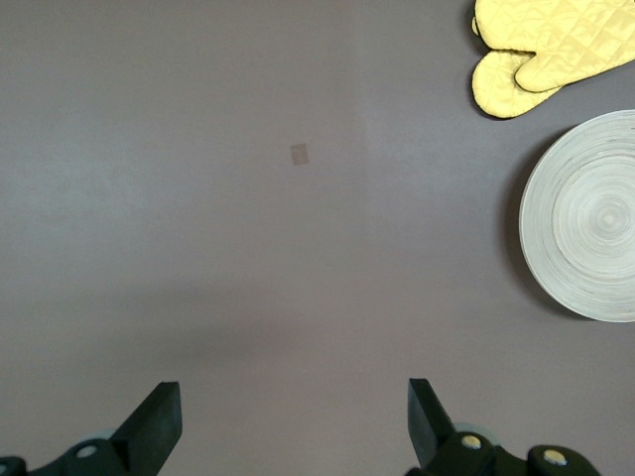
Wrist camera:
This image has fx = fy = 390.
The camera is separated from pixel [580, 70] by 54.0 centimeters.
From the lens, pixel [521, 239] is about 54.5 centimeters away.
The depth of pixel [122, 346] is 59.2 centimeters.
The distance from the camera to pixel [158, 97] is 56.5 centimeters.
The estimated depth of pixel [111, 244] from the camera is 58.1 centimeters.
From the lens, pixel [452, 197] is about 57.4 centimeters away.
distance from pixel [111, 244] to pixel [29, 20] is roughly 34.5 centimeters
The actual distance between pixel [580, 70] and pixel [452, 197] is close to 24.8 centimeters.
